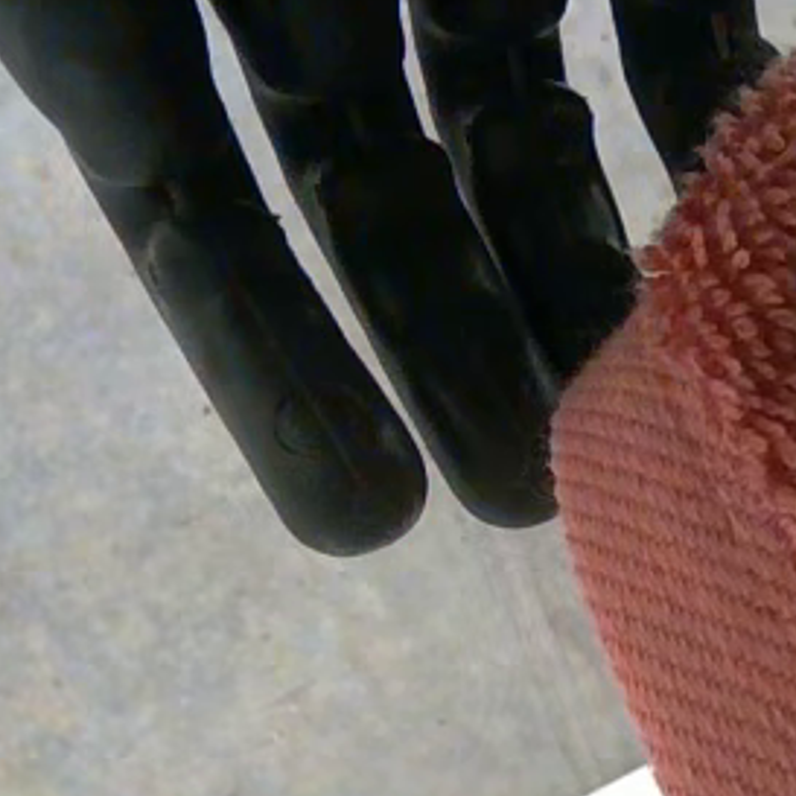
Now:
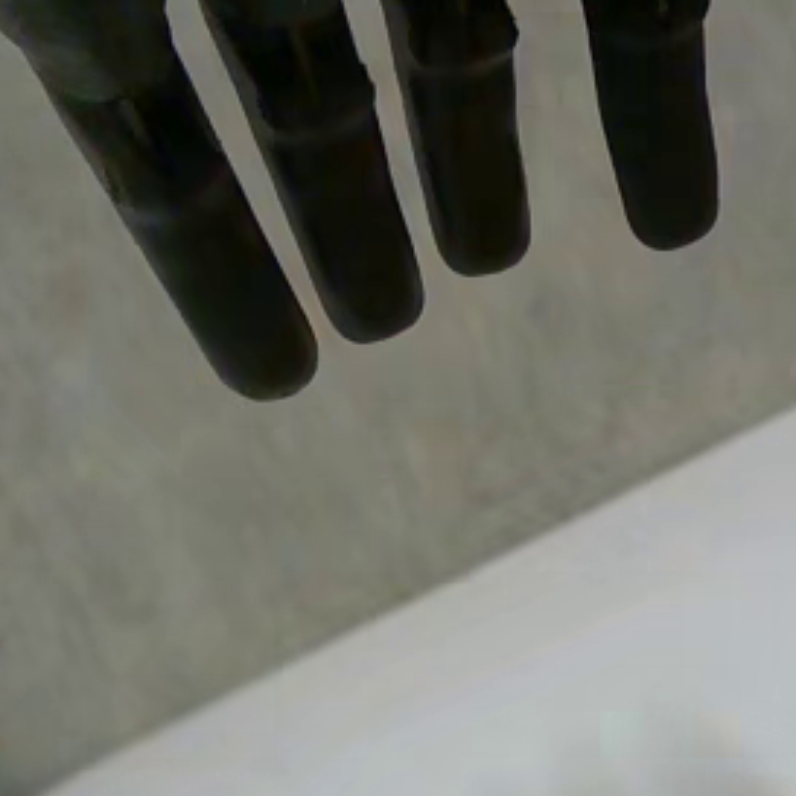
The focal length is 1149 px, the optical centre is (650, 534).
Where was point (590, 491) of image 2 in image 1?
out of view
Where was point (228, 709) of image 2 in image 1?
out of view
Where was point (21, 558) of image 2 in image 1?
out of view
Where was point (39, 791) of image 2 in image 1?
out of view
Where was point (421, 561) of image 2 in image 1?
out of view
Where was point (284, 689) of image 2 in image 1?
out of view
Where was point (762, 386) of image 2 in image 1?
out of view
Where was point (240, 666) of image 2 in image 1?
out of view
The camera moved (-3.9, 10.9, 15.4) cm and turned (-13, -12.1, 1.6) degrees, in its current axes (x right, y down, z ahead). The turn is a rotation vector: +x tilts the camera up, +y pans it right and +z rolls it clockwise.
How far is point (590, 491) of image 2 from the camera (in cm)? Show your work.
Same point in image 1: out of view, so can't triangulate
Estimated depth ≈ 59.7 cm
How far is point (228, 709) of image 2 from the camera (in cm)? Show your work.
Same point in image 1: out of view, so can't triangulate
Estimated depth ≈ 55.9 cm
